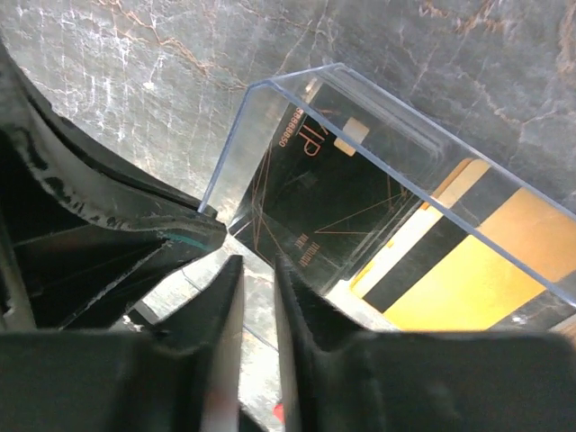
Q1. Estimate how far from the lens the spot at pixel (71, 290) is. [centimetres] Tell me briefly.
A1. About 10.7 cm.

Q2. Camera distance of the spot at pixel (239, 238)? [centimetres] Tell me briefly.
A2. Maybe 18.3 cm.

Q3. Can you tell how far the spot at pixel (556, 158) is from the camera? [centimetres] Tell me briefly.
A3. 14.3 cm or so.

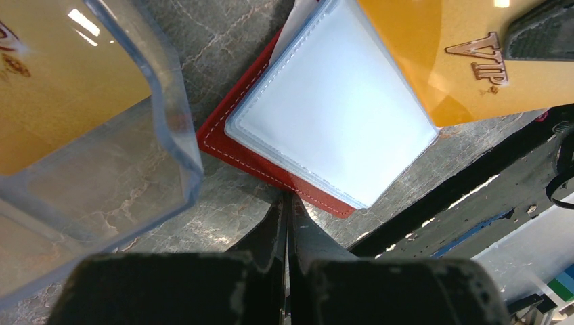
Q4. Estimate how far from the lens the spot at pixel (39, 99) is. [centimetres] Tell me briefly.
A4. About 7.1 cm.

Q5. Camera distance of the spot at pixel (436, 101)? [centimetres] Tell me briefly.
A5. Maybe 12.5 cm.

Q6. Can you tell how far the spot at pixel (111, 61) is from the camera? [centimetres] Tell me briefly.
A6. 7.2 cm or so.

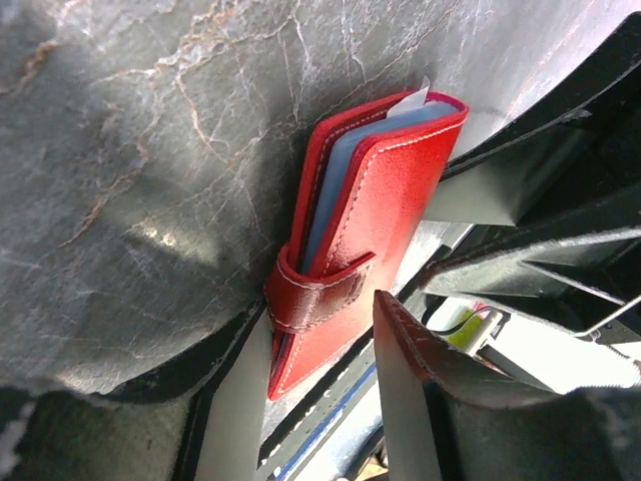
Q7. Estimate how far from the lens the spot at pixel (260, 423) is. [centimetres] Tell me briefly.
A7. About 11.7 cm.

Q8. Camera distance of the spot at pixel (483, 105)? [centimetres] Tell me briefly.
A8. Maybe 21.9 cm.

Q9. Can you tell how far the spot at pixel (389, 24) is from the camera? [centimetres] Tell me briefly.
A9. 11.8 cm or so.

